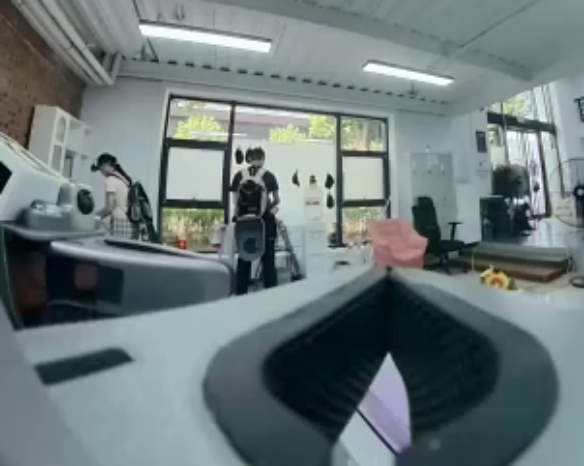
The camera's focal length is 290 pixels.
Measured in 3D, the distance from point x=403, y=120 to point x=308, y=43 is 7.7 feet.
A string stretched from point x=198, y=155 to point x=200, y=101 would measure 2.6 feet.
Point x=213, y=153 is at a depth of 14.2 feet.
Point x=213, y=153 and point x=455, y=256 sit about 13.1 feet from each other.
